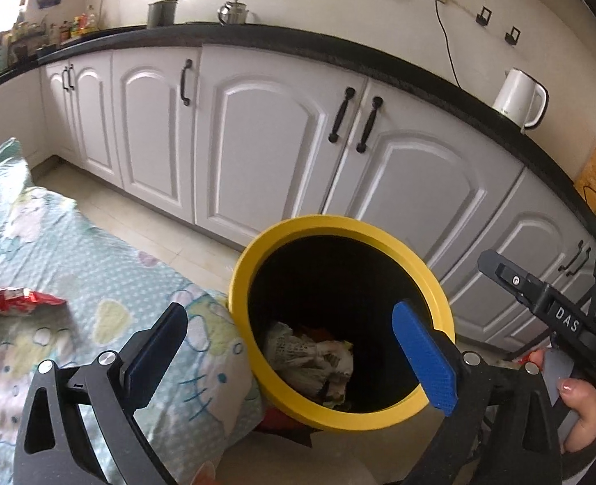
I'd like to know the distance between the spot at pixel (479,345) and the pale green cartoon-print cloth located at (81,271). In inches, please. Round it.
47 in.
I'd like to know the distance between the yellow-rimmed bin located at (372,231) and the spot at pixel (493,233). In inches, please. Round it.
16 in.
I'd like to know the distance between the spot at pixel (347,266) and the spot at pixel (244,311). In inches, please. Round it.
8 in.
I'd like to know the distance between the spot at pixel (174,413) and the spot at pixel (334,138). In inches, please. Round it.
21 in.
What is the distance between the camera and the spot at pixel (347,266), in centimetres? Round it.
38 cm.
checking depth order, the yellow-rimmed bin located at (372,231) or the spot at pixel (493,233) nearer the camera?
The yellow-rimmed bin located at (372,231).
